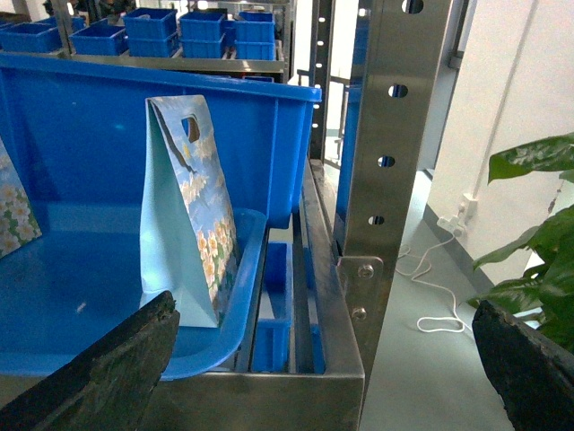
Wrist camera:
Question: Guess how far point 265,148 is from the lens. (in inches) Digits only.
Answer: 15.7

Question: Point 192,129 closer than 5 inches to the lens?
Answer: No

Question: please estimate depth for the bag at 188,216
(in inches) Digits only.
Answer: 9.2

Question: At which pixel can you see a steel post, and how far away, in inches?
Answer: 395,135, 9.9 inches

